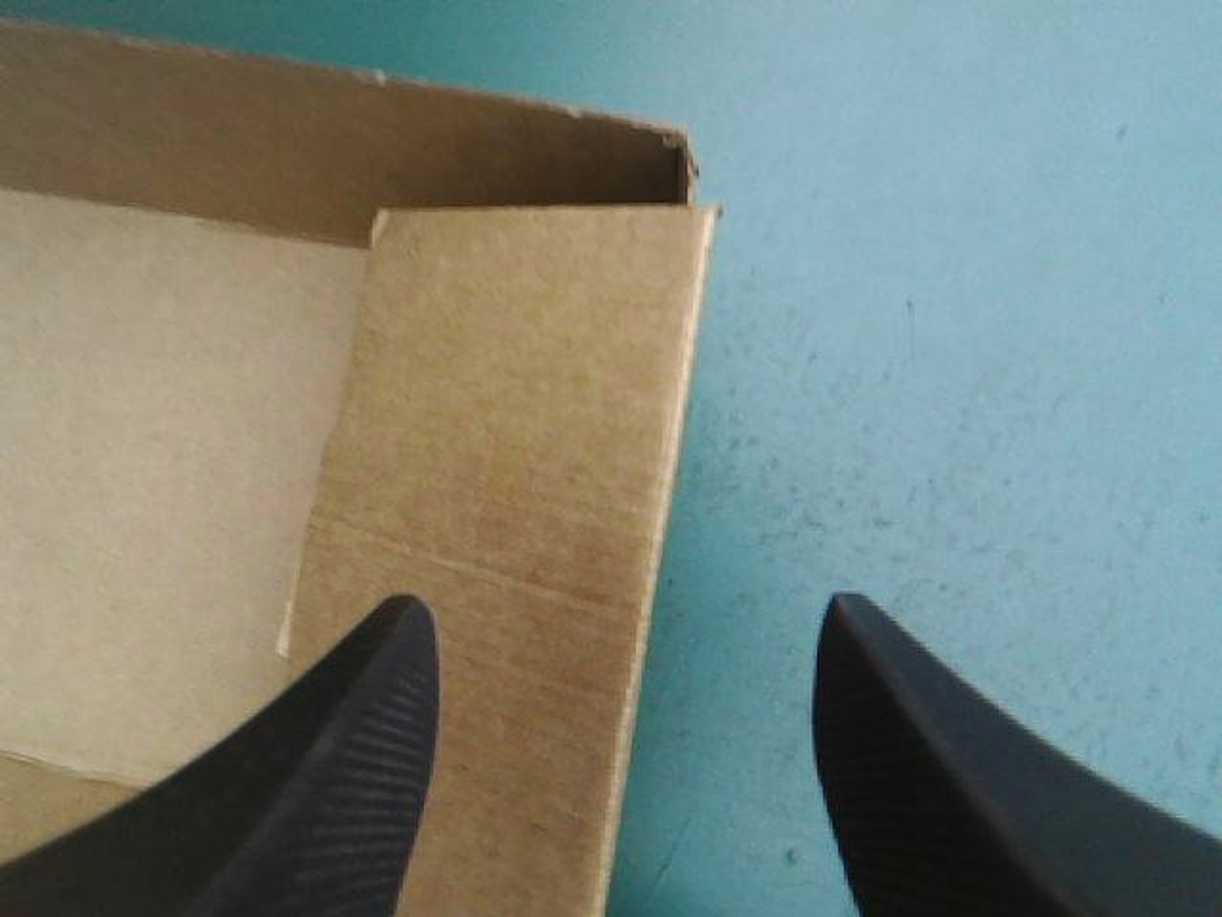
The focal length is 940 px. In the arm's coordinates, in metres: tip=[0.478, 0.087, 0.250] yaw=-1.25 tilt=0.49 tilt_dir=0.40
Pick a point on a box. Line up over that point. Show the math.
Box: pixel (239, 319)
Spot straight below the gripper: (627, 619)
Error right in the picture ≈ -0.127 m
Error up in the picture ≈ 0.082 m
Picture right, in the arm's axes = (cos(yaw), sin(yaw)) = (cos(-1.25), sin(-1.25)) = (0.315, -0.949)
Picture up, in the arm's axes = (-sin(yaw), cos(yaw)) = (0.949, 0.315)
Move = error right · picture right + error up · picture up = -0.127 · (0.315, -0.949) + 0.082 · (0.949, 0.315) = (0.038, 0.146) m
Target = tip + move = (0.478, 0.087) + (0.038, 0.146) = (0.516, 0.233) m
Distance to move = √(0.038² + 0.146²) = 0.151 m
Lined up before the move (within 0.02 m)? 0.151 ≥ 0.02, so no
